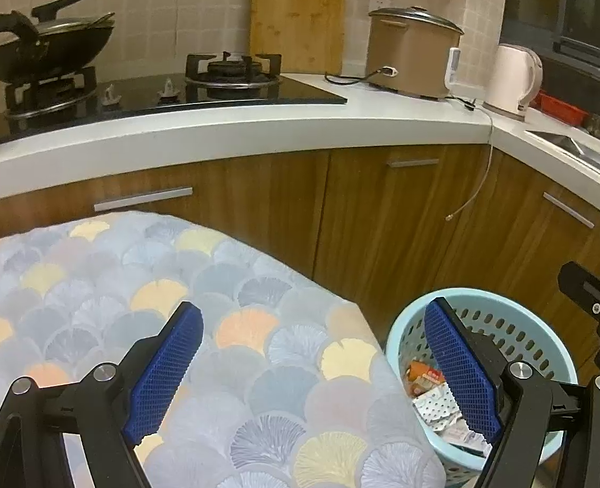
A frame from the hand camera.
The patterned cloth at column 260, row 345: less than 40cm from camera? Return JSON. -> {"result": true}
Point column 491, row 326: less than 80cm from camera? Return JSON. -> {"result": true}
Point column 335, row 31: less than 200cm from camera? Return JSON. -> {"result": true}
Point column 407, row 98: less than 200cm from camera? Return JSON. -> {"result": true}
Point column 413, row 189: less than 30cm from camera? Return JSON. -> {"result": false}
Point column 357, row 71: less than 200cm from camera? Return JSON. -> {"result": true}
